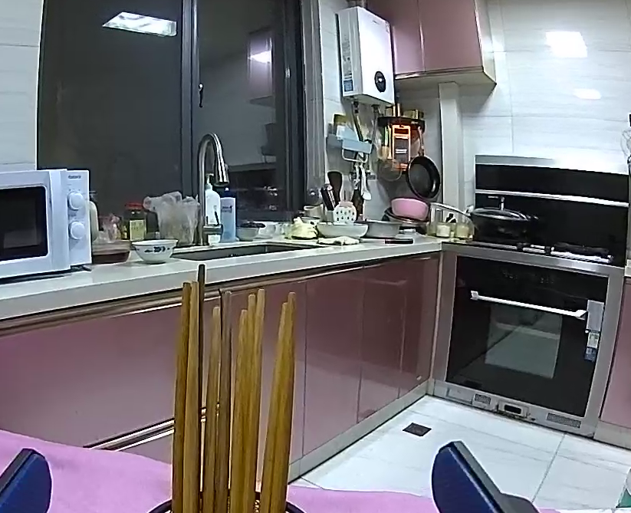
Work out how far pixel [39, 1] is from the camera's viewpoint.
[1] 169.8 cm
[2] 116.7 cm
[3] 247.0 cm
[2]
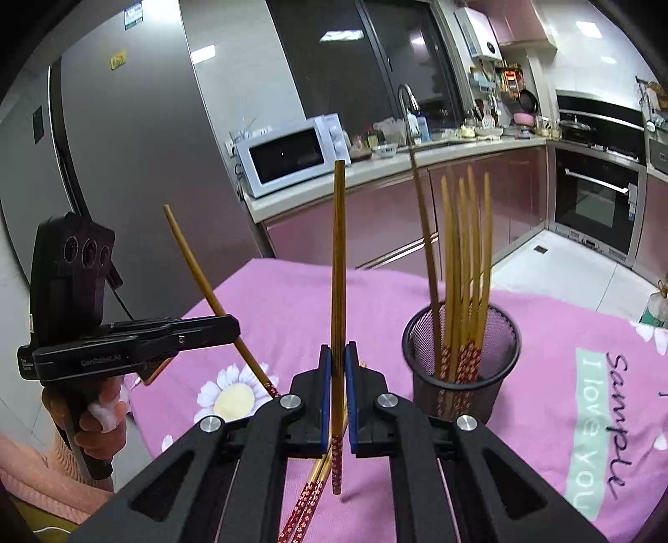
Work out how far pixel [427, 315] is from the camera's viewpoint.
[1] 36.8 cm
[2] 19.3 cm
[2]
